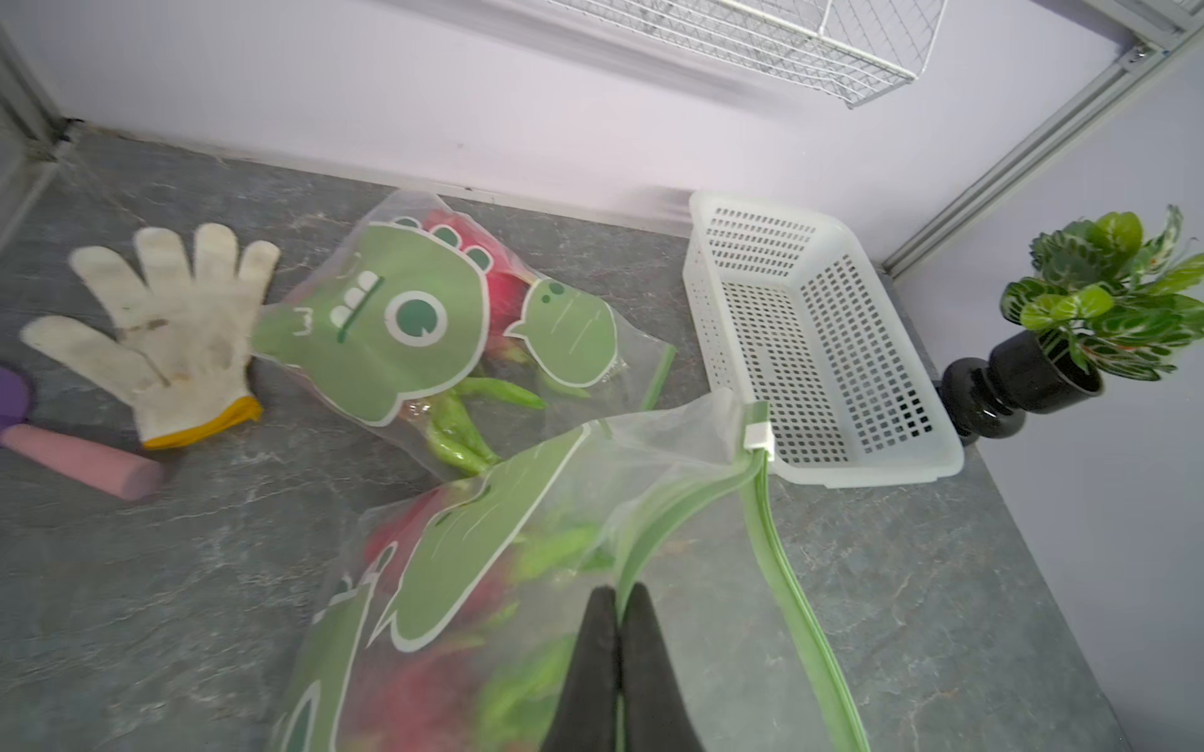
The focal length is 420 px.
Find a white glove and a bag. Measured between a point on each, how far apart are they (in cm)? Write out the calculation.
White glove: pixel (185, 317), depth ≈ 36.5 cm
Bag: pixel (458, 351), depth ≈ 34.3 cm
Difference across the image ≈ 24.5 cm
Depth difference = 36.5 − 34.3 = 2.2 cm
Total distance = √(difference across the image² + depth difference²) = √(24.5² + 2.2²) = 24.6 cm
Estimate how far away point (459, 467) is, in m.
0.332
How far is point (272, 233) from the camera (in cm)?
43.4
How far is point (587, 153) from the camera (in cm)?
56.0
